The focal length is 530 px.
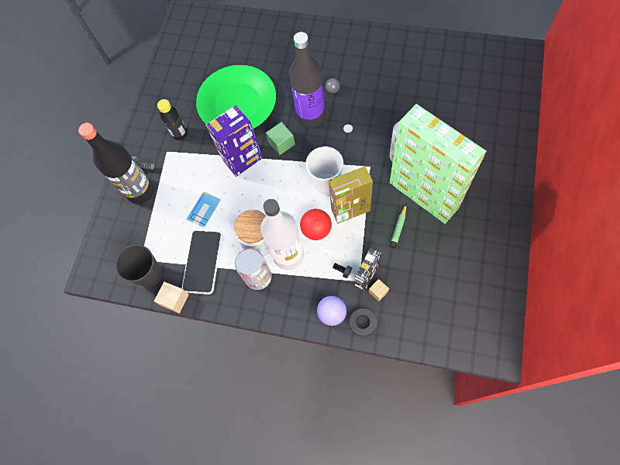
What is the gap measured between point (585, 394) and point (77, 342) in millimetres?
1901

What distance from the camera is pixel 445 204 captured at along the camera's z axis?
1210 mm

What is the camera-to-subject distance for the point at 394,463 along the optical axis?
184.8cm

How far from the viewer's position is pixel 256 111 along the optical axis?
1436 mm

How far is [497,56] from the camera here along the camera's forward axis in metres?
1.445

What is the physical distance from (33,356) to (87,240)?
3.300 feet

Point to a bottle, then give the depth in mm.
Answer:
[118,166], 1196 mm

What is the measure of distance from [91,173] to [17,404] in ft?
3.210

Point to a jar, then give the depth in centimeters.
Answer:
(250, 231), 120.0 centimeters

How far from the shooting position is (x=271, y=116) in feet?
4.697

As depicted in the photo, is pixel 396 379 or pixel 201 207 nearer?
pixel 201 207

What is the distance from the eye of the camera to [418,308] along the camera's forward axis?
1.222 meters

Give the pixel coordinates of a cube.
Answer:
(280,138)

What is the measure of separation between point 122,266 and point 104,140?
289 mm

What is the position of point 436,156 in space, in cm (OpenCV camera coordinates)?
(25.5, -15.2, 107.2)

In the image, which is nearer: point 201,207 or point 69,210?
point 201,207

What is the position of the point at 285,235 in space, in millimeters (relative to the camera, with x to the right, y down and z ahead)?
(-50, 6, 1088)

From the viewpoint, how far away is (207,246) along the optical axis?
4.276 ft

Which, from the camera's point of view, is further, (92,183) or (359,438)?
(92,183)

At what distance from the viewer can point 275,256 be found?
1.196 meters
